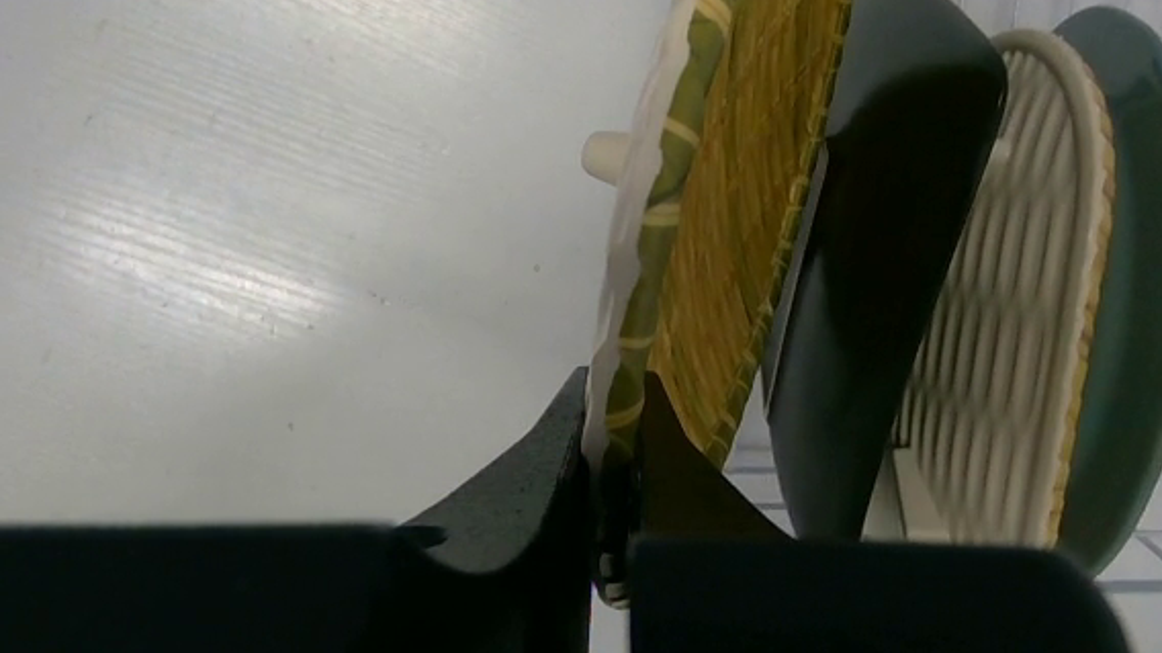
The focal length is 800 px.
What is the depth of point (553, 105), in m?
0.378
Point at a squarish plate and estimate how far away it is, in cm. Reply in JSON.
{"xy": [1003, 322], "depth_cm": 22.8}
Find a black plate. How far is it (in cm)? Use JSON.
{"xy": [880, 260], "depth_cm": 21.8}
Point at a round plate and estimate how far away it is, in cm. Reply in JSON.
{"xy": [768, 138], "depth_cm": 18.8}
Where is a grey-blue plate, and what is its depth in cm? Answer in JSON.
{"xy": [1156, 240], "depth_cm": 21.4}
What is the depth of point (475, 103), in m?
0.372
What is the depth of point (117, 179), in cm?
35.3
